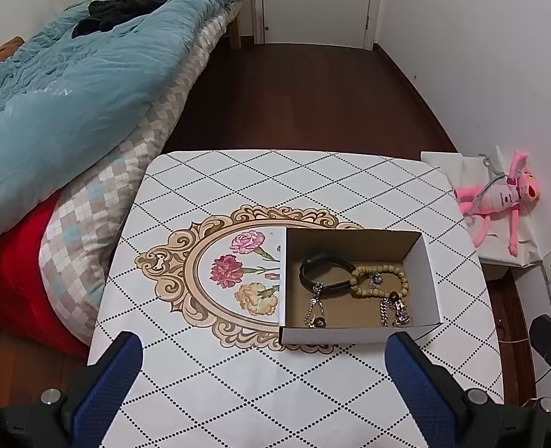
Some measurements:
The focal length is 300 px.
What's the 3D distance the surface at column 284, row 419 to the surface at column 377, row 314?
Approximately 17.1 cm.
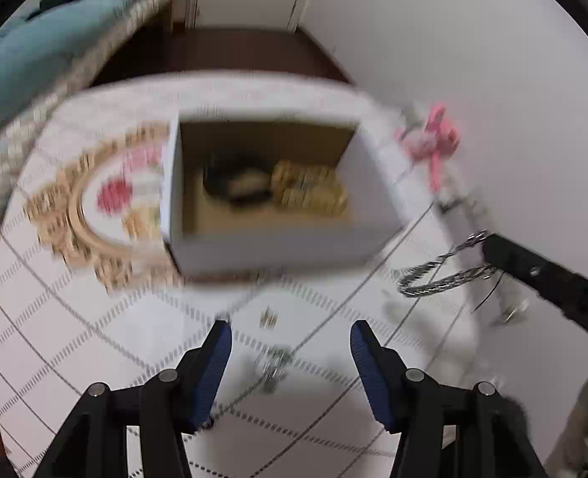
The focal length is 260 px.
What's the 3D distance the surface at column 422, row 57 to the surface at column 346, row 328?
Approximately 106.6 cm.
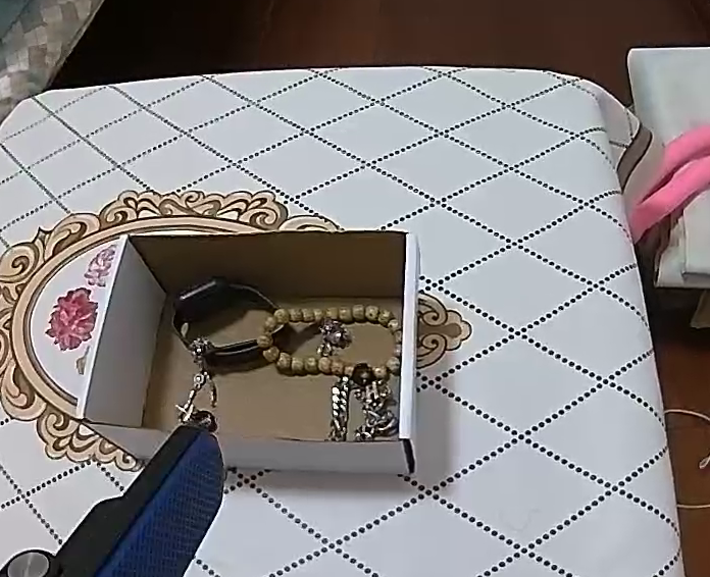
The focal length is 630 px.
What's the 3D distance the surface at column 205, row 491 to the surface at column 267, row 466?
Approximately 25.0 cm.
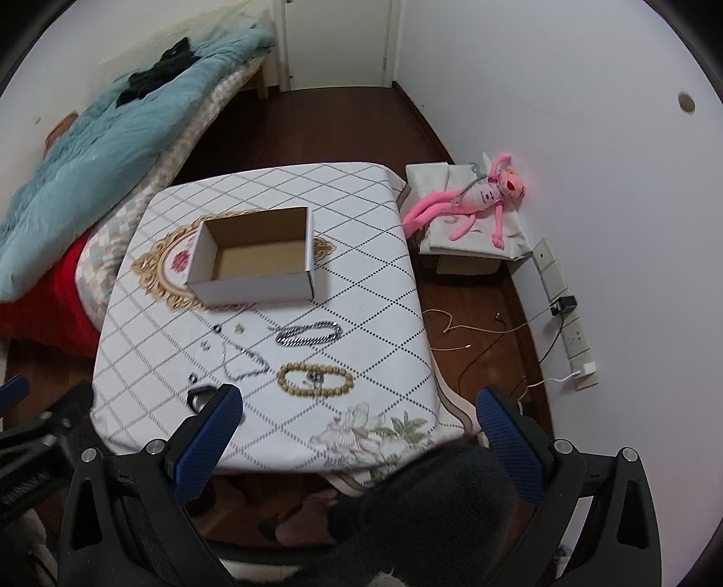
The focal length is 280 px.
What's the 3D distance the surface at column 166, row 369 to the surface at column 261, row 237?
Approximately 26.1 cm.
